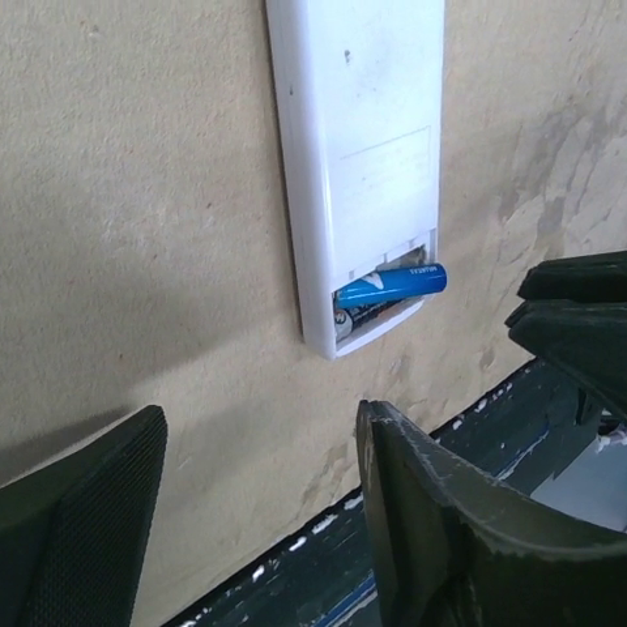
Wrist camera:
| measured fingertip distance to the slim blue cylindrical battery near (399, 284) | 0.06 m. |
